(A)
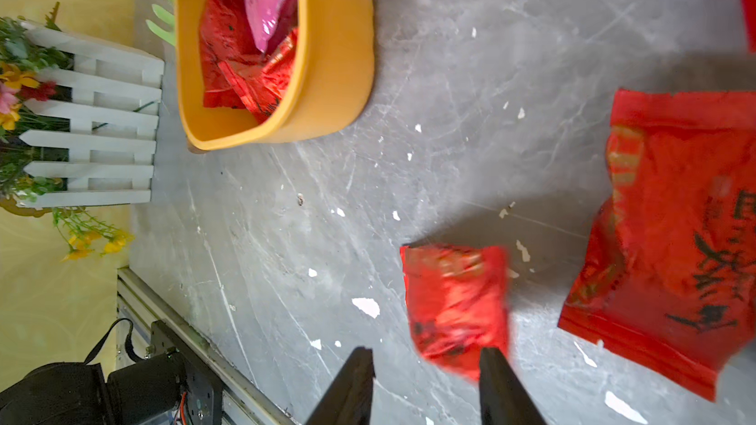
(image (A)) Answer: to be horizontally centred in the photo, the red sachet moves left.
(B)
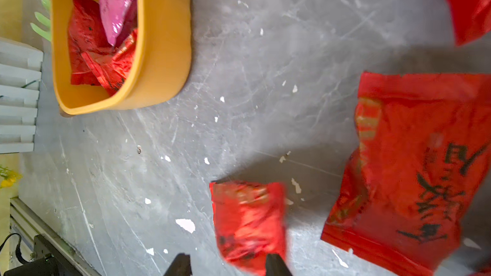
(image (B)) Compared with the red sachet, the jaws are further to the left in the image.
